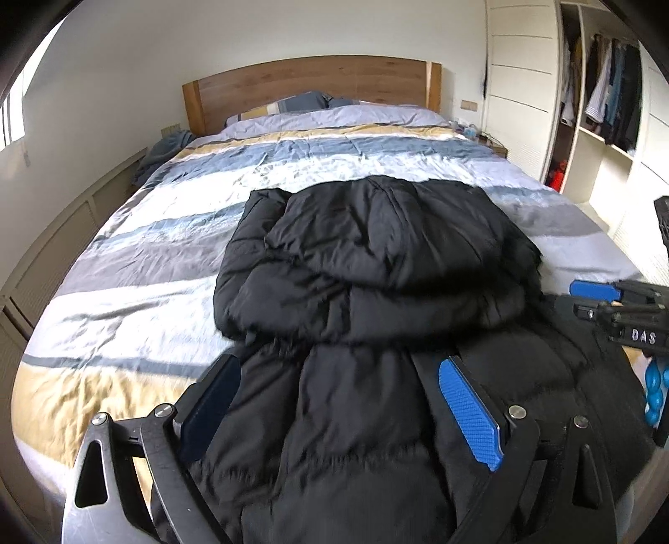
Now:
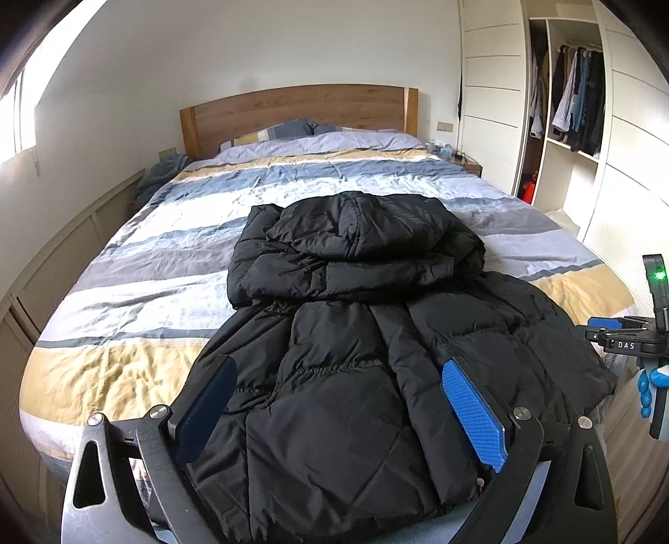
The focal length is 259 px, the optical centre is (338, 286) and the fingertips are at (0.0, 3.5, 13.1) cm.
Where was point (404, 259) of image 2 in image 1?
[463, 291]
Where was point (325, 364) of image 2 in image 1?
[348, 453]
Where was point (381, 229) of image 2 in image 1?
[438, 250]
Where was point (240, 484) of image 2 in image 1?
out of view
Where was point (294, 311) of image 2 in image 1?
[303, 357]
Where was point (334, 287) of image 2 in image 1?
[362, 330]
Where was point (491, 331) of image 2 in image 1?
[557, 388]
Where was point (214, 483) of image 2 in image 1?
out of view
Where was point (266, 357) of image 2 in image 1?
[264, 433]
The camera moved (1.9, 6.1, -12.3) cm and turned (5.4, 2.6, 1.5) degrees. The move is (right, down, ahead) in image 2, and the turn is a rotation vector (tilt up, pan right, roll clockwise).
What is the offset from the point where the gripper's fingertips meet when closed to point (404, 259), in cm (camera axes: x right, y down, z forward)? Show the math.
Match in image 1: (463, 291)
Lens distortion: small
Corrected for the turn = (463, 291) rotated by (-5.4, -2.6, -1.5) degrees = (450, 312)
Parallax in y = 312 - 259 = 53 px
Pixels from centre = 312 - 286 = 26 px
Depth = (focal length * move down - pixels from centre * move ahead) / parallax = (259 * 6.1 - 26 * (-12.3)) / 53 = (1579.9 - (-319.8)) / 53 = 1899.7 / 53 = 35.8 cm
Right of the camera ~ 9.3 cm
Down from the camera ~ -3.9 cm
From the fingertips = (right, down, depth) - fingertips = (9.3, -3.9, 35.8) - (0.0, 3.5, 13.1) = (9.3, -7.4, 22.7) cm
Between the fingers? no
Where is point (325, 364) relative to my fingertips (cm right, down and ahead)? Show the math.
Match in image 1: (348, 453)
Lens distortion: too large to triangulate
Depth by eye ~ 28.3 cm
Right of the camera ~ -1.5 cm
Down from the camera ~ 8.7 cm
From the fingertips = (right, down, depth) - fingertips = (-1.5, 8.7, 28.3) - (0.0, 3.5, 13.1) = (-1.5, 5.2, 15.2) cm
Between the fingers? no
